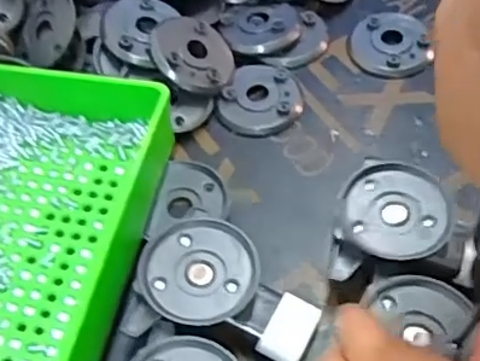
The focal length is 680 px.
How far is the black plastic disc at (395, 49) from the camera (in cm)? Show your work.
Edges: (347, 45), (431, 45)
True size ≈ 4.1 cm
Size in pixels = 431 − 347 = 84 px
Depth = focal length × true size / size in pixels = 680 × 4.1 / 84 = 33.2 cm
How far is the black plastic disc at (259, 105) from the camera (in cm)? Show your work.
Edges: (215, 103), (303, 103)
True size ≈ 4.2 cm
Size in pixels = 303 − 215 = 88 px
Depth = focal length × true size / size in pixels = 680 × 4.2 / 88 = 32.5 cm
